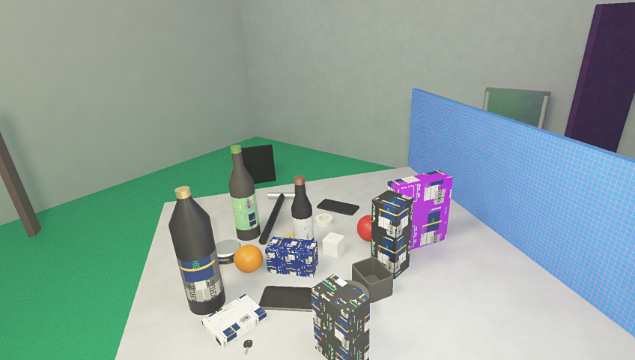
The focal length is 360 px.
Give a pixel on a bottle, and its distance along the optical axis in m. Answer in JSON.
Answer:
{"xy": [196, 254], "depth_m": 0.780}

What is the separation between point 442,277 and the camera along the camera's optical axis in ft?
3.044

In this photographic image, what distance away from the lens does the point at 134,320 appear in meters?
0.843

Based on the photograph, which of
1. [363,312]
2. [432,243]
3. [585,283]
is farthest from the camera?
[432,243]

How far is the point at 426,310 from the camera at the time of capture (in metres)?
0.825

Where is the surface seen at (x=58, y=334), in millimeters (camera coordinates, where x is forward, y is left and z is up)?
(1793, 1302, -776)

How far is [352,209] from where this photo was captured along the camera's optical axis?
4.134 ft

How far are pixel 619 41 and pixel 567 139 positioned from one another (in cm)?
179.4

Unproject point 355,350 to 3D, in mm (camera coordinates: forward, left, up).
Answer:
(668, -71, -318)

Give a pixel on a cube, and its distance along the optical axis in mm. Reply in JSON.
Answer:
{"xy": [333, 244], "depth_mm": 1011}

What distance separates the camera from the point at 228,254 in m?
1.008

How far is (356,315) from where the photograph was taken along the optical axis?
0.634 metres

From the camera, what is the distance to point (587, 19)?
2.245 m

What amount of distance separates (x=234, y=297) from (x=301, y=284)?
0.170 m

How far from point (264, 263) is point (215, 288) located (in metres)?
0.201

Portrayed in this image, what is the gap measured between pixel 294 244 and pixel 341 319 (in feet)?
1.170

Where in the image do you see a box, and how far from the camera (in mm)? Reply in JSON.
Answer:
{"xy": [427, 205], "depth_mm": 998}

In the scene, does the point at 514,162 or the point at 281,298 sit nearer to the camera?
the point at 281,298

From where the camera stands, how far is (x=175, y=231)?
2.479 feet

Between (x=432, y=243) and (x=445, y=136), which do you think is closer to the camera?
(x=432, y=243)
